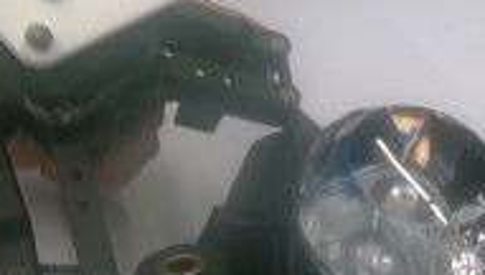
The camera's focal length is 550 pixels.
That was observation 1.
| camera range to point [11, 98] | 184 millimetres |
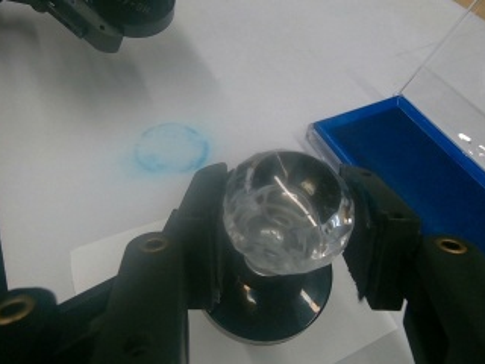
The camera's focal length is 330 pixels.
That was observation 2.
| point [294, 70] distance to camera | 286 millimetres |
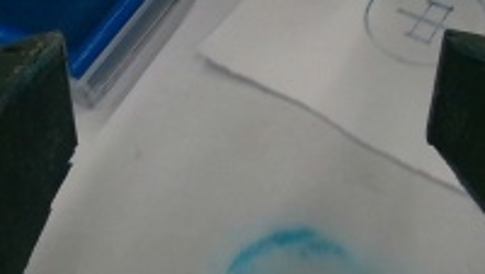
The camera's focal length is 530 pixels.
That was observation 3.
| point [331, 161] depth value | 154 millimetres |
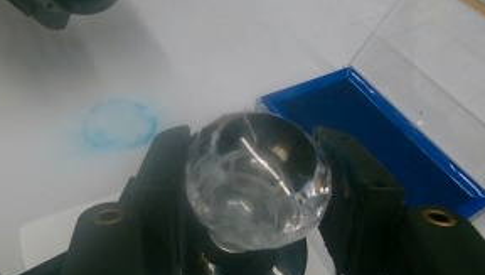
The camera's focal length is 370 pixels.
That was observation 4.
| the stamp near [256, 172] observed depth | 82 millimetres |
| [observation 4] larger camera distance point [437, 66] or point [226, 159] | point [437, 66] |
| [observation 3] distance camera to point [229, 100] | 169 millimetres |
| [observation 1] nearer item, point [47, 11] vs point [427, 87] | point [47, 11] |
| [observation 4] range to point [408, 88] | 310 millimetres |
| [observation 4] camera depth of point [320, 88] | 273 millimetres |
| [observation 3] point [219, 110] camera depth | 168 millimetres |
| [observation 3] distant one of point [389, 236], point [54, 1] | point [54, 1] |
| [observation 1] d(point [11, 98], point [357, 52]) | 278 millimetres |
